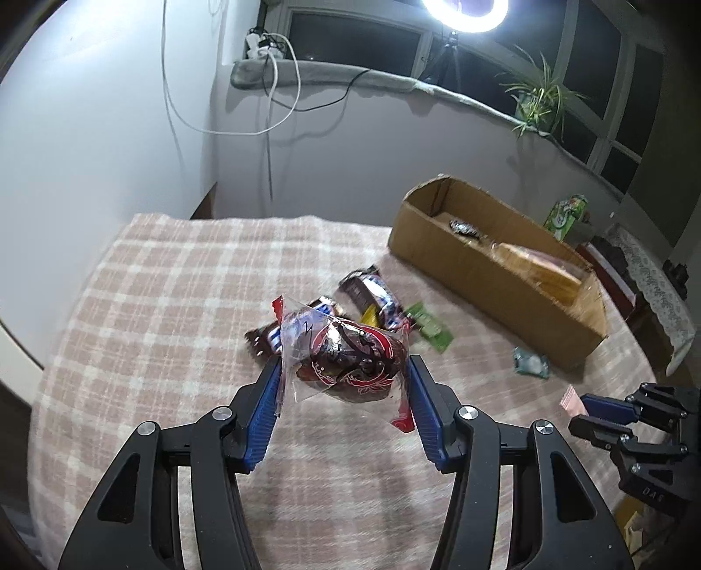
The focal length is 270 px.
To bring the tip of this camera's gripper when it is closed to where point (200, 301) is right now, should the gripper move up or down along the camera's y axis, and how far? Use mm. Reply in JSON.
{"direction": "up", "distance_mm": 27}

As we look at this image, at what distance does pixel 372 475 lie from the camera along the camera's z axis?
13.3 centimetres

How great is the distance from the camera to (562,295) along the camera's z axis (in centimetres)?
22.6

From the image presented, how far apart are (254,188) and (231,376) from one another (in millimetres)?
608

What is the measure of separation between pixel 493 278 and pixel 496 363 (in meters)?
0.07

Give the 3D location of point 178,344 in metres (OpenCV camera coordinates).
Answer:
(-0.123, 0.039, 0.169)

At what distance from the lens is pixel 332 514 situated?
4.40 inches

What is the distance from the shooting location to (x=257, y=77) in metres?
0.43

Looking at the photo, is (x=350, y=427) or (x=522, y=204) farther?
(x=522, y=204)

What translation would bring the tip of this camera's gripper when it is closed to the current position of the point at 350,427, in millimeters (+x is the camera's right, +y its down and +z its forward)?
(3, 50, 23)

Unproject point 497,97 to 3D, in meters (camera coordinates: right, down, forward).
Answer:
(0.460, -0.586, 0.559)

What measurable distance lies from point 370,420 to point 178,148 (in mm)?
505

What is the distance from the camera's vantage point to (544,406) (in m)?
0.18

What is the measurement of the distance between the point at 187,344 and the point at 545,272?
1.097 feet

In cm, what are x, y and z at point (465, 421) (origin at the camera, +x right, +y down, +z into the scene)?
(3.7, 4.0, 7.0)

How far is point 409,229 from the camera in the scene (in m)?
0.25

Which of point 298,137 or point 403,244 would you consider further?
point 298,137

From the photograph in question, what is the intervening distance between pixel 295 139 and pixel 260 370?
1.898 feet

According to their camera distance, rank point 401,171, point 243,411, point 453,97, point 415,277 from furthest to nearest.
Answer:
point 401,171, point 453,97, point 415,277, point 243,411

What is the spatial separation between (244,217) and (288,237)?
0.52m

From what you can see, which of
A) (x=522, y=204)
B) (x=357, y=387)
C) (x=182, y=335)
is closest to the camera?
(x=357, y=387)

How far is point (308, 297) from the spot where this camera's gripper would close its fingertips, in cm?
10.2

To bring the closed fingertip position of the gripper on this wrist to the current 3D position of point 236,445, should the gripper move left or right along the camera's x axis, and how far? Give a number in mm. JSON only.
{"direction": "left", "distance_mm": 32}

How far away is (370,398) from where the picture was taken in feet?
0.34

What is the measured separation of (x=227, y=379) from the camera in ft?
0.53

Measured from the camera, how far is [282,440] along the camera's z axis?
0.458 ft

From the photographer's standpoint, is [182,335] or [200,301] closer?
[182,335]
